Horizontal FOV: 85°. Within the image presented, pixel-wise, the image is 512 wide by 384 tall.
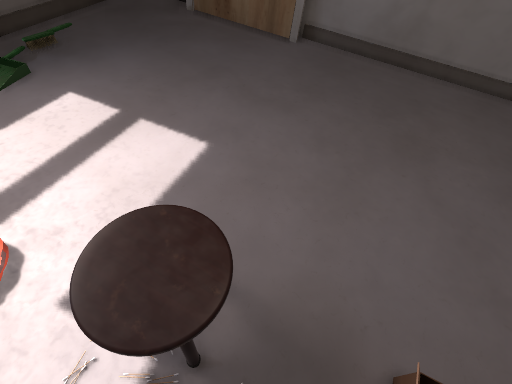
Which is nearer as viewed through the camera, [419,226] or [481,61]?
[419,226]

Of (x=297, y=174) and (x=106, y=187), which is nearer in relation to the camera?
(x=106, y=187)

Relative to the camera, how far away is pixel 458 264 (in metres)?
0.948

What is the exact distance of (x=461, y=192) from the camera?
1.166 metres

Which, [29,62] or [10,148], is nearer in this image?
[10,148]

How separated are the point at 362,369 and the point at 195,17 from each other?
7.523ft

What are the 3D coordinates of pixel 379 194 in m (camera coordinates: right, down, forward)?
(0.495, 0.010, 1.115)

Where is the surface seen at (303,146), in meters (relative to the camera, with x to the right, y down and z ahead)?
(0.214, -0.205, 1.254)

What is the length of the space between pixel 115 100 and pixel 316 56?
1262 millimetres

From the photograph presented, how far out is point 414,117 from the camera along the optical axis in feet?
4.878

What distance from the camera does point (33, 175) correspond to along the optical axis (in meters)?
1.011

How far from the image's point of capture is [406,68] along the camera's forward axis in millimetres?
1831

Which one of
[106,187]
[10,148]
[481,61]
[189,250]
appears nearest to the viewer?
[189,250]

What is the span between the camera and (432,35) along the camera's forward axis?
65.53 inches

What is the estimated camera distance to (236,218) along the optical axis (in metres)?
0.979

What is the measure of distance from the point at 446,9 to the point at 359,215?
140.2 cm

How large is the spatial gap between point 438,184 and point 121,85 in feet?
5.126

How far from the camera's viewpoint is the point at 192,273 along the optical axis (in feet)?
1.757

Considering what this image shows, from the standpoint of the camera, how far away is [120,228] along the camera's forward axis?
58.0 centimetres

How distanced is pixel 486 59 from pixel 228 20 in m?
1.685

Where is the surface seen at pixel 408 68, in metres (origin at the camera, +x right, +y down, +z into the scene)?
(1.001, -0.810, 1.826)

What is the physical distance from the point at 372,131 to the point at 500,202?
597 mm

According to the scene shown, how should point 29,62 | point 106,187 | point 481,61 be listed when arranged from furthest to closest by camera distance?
point 481,61 > point 29,62 > point 106,187
